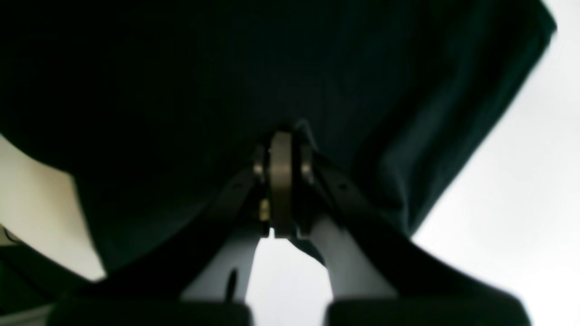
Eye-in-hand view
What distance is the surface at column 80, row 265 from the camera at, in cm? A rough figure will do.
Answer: 22
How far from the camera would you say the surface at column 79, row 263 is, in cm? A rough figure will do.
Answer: 22
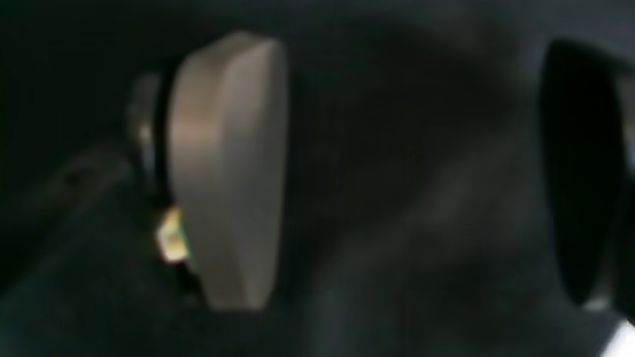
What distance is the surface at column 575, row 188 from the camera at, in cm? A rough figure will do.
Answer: 9
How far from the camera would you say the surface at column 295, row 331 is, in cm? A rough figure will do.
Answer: 12
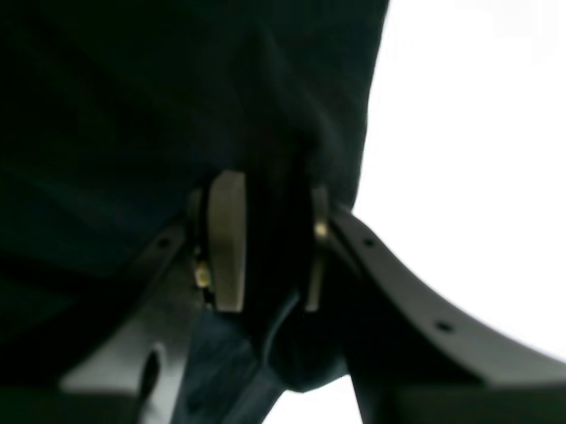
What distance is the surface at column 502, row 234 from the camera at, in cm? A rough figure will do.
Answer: 21
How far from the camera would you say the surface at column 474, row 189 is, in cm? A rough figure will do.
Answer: 20
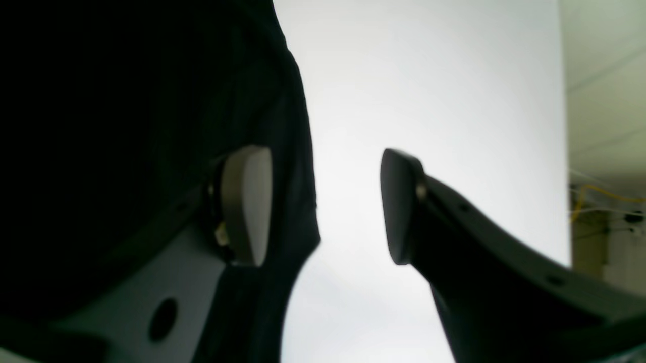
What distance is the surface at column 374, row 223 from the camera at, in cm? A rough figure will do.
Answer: 24
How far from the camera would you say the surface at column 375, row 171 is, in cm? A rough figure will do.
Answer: 25
